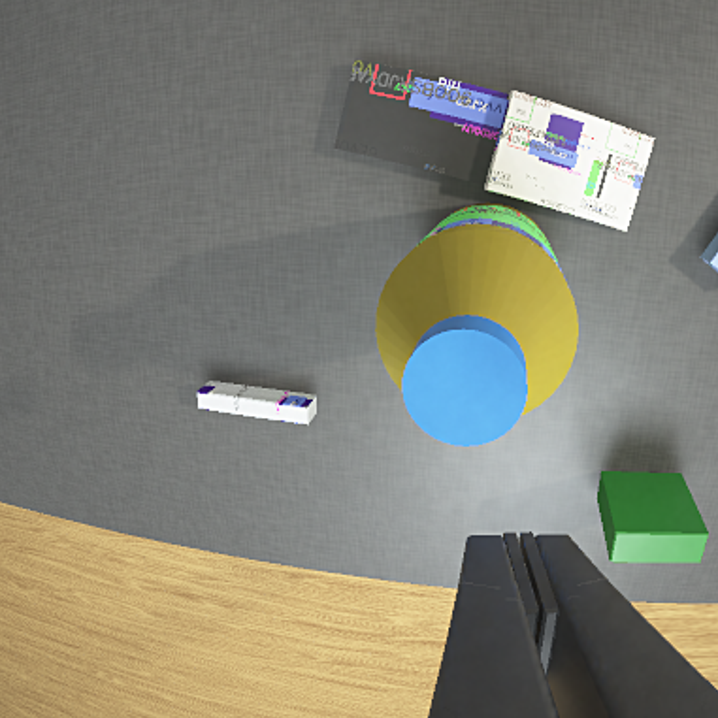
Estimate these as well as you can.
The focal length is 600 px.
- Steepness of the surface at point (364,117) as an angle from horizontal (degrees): 0
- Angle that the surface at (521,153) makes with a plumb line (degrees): 79
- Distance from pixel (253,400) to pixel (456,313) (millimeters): 193
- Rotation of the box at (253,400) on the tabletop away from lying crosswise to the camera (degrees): 2
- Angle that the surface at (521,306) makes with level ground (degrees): 59
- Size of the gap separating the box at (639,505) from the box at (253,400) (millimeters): 162
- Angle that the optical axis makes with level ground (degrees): 66
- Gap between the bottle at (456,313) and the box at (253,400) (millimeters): 85
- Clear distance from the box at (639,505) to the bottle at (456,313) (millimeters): 96
